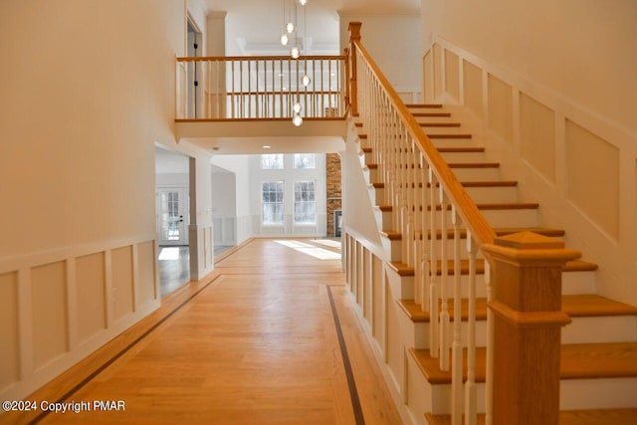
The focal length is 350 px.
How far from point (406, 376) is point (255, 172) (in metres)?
12.1

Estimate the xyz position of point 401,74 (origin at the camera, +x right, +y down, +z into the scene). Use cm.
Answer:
(172, -286, 726)

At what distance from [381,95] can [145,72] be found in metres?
2.91

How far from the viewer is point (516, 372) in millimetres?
876

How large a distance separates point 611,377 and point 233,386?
2.12 metres

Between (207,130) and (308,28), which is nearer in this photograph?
(207,130)

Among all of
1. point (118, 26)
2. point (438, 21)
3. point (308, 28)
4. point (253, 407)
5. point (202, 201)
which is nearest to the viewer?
point (253, 407)

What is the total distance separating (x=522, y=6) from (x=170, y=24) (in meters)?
4.30

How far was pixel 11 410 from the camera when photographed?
2123 mm

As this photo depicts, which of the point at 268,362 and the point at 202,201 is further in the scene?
the point at 202,201

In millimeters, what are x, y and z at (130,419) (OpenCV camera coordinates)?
(-1108, 1222, 2072)

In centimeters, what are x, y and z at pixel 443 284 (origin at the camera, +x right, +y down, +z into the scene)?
(51, 29, 142)

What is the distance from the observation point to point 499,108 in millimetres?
3150

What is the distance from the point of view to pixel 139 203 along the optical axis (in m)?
3.85

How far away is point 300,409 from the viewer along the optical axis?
2.17 m

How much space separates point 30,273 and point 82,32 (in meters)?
1.95

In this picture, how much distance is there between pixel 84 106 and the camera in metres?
2.88

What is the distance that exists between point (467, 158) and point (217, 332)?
9.54 feet

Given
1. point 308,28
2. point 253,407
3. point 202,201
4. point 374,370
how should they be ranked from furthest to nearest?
point 308,28 → point 202,201 → point 374,370 → point 253,407

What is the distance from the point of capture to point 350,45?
4031mm

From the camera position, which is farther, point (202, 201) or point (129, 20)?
point (202, 201)

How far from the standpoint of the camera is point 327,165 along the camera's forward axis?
1338cm

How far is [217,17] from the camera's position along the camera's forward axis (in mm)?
7137
